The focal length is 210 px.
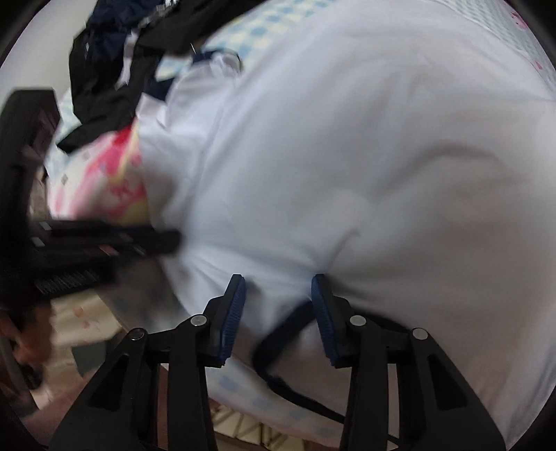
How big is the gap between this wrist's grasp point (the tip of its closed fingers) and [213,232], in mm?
57

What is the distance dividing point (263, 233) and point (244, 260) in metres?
0.023

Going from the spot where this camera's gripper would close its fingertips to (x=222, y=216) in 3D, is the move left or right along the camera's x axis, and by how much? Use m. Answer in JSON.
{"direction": "left", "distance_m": 0.037}

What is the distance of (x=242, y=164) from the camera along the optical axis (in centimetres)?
13.2

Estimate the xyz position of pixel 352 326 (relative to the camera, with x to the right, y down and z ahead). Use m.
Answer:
(0.029, 0.038, 0.071)

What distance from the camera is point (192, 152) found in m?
0.150

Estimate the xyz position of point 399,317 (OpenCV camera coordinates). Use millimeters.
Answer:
(70, 52, 99)

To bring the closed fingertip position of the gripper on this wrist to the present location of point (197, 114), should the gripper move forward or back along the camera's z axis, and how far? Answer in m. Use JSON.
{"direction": "forward", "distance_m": 0.030}

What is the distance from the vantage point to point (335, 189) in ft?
0.369

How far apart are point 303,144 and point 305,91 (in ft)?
0.125

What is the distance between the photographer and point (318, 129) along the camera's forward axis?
0.366 ft

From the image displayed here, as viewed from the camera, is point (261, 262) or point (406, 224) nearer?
point (406, 224)

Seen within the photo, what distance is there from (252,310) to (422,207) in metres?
0.117

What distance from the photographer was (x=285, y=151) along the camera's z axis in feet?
0.392

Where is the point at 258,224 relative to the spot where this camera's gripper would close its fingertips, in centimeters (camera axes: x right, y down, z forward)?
(-1.2, -3.7, 0.0)

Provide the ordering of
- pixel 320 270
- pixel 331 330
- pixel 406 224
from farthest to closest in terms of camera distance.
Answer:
1. pixel 320 270
2. pixel 406 224
3. pixel 331 330

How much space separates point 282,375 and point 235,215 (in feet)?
0.370

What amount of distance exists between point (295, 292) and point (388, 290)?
0.055m

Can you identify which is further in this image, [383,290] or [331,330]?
[383,290]

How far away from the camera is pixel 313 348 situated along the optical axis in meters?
0.116

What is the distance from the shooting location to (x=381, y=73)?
3.73 inches

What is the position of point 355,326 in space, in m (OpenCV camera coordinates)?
(0.030, 0.038, 0.070)

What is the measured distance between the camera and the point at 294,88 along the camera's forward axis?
0.383 ft

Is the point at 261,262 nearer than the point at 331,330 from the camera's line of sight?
No

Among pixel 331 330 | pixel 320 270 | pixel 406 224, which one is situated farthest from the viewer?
pixel 320 270

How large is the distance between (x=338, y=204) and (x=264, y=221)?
0.145 feet

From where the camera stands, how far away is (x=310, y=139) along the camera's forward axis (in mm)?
113
